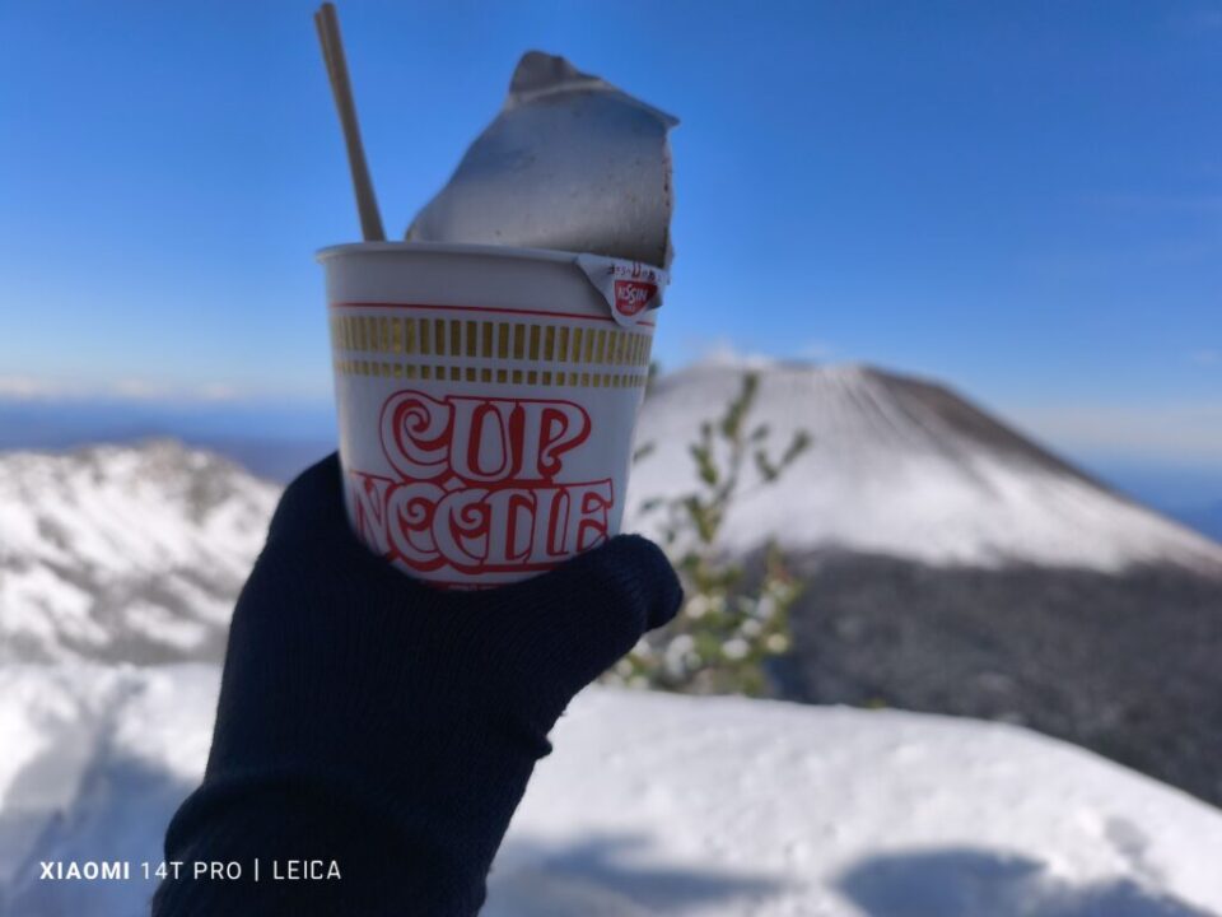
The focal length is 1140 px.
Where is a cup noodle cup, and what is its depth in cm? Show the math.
Pixel: (486, 400)
Edges: (476, 586), (494, 247)
Span in pixels = √((494 - 476)² + (586 - 247)²) = 339 px
Actual span ≈ 9.4 cm
Distance from the camera = focal length × actual span / span in pixels = 1140 × 9.4 / 339 = 31.6 cm
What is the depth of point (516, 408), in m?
0.309
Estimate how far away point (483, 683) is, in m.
0.319
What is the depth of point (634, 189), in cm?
33.2
